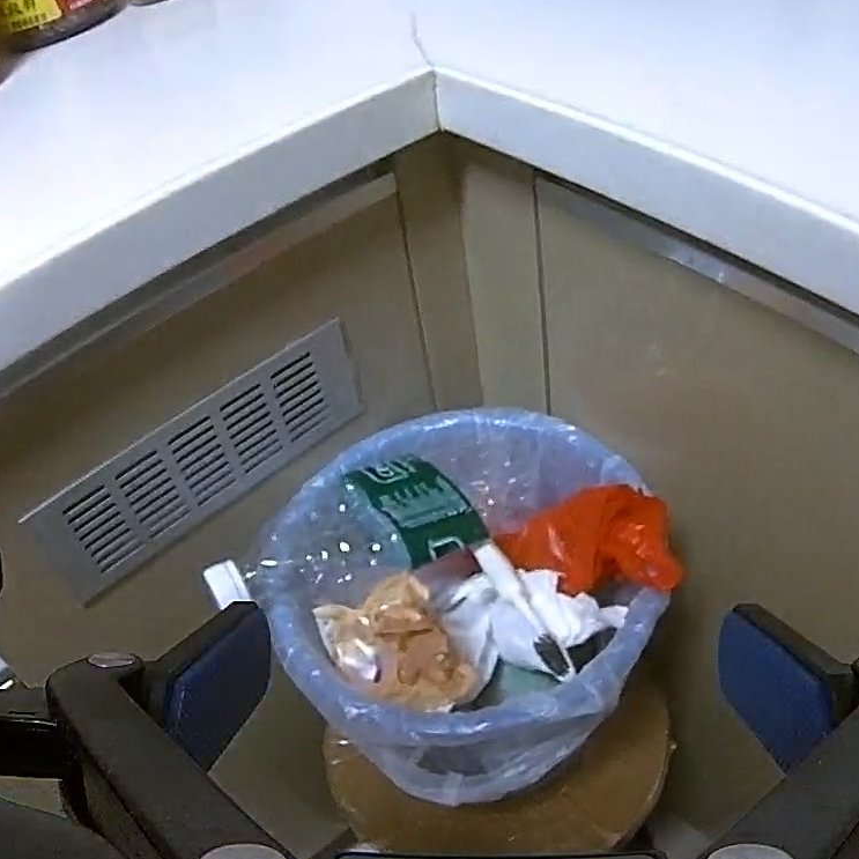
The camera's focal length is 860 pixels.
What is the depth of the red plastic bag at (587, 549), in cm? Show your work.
True size ≈ 6.0 cm
Opposite edges: (586, 489), (589, 591)
Apparent size = √((589 − 586)² + (591 − 489)²) = 102 px
Depth = focal length × true size / apparent size = 860 × 6.0 / 102 = 50.6 cm
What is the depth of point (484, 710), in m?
0.415
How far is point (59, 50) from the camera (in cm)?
59.8
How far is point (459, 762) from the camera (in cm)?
44.4
